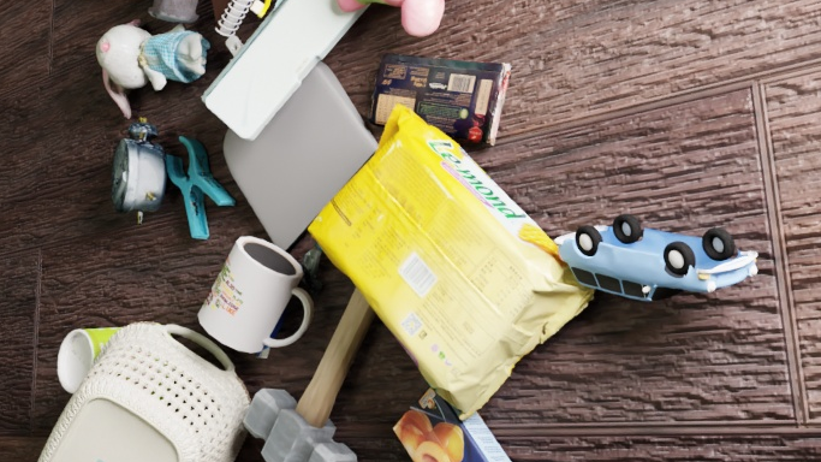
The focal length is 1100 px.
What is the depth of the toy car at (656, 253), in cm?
82.1
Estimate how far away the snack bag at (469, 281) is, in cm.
94.7
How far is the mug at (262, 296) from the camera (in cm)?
110.3
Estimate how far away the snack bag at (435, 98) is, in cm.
103.9
